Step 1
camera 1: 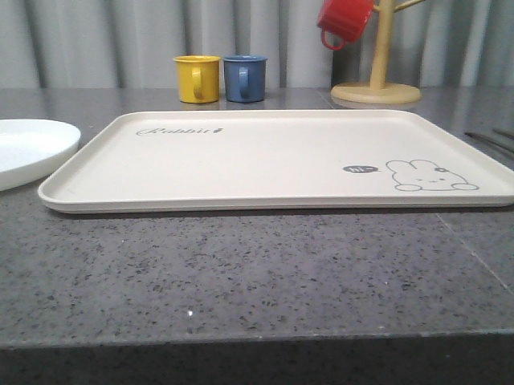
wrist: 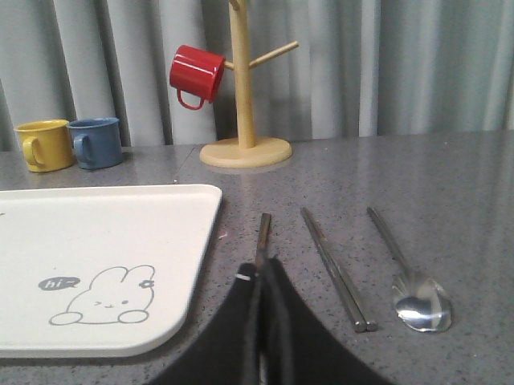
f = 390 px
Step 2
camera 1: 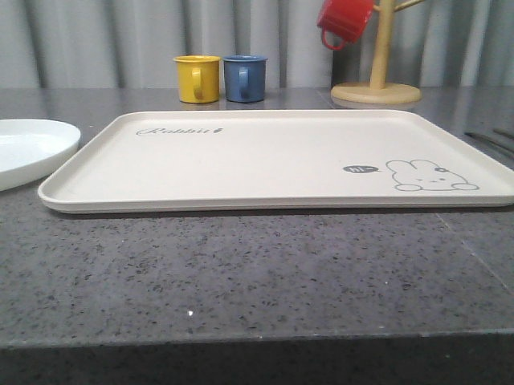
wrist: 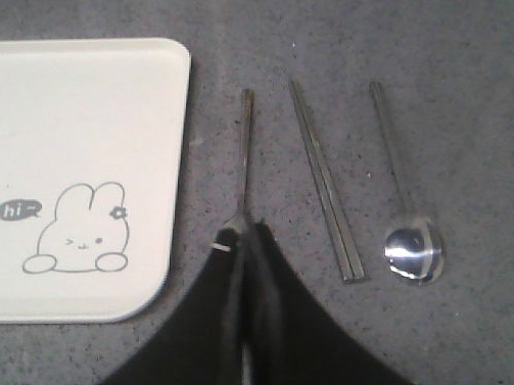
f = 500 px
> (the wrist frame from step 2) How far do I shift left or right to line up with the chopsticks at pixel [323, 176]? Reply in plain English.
The side-to-side move that centers the gripper on the chopsticks at pixel [323, 176] is 2.3 inches right.
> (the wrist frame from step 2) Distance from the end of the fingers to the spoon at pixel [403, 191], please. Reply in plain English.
From the end effector fingertips to the spoon at pixel [403, 191] it is 10.5 inches.
